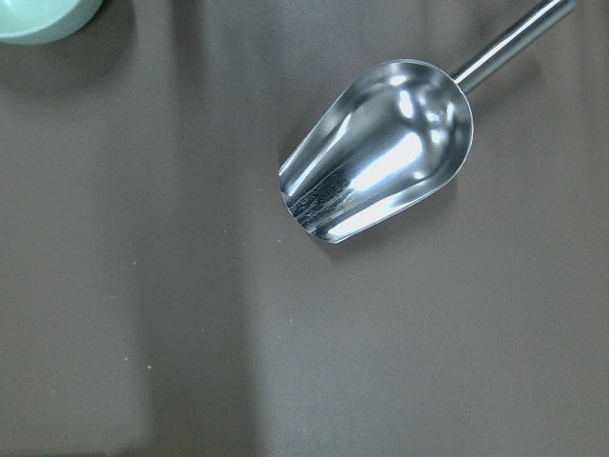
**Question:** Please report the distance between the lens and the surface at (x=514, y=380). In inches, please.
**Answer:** Estimated at 13.5 inches.

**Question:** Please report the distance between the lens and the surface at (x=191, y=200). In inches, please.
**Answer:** Estimated at 13.6 inches.

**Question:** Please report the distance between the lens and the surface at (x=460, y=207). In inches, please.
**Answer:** Estimated at 13.5 inches.

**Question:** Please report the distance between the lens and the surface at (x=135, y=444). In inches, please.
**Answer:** Estimated at 13.6 inches.

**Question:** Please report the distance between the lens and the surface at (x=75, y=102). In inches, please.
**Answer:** Estimated at 13.7 inches.

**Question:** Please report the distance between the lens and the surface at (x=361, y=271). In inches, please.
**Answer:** Estimated at 13.6 inches.

